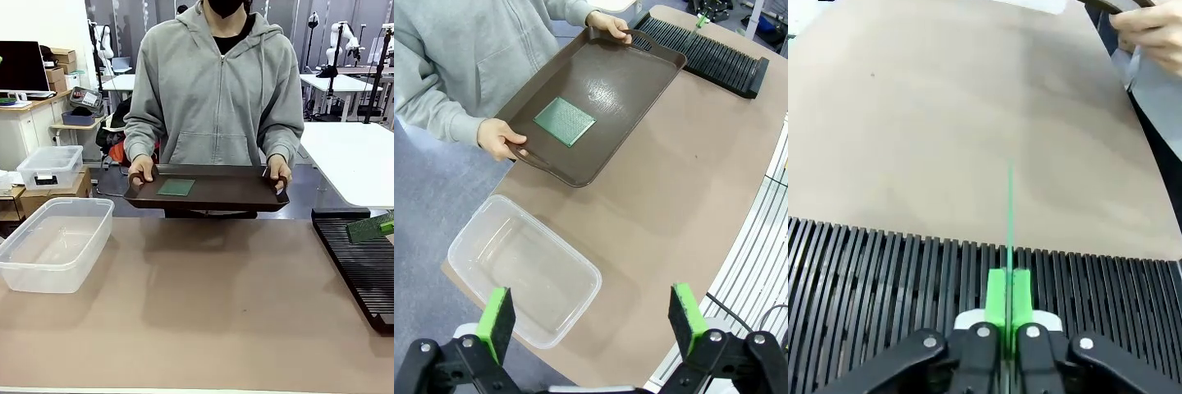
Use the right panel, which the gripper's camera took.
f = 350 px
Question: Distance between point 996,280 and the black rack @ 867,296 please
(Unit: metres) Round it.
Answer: 0.15

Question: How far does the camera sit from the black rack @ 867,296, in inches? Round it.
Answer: 10

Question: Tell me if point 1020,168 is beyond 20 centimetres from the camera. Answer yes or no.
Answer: Yes

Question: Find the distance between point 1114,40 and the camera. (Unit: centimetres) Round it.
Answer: 241

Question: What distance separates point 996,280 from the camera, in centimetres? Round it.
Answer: 13

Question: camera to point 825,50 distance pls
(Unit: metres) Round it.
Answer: 0.49

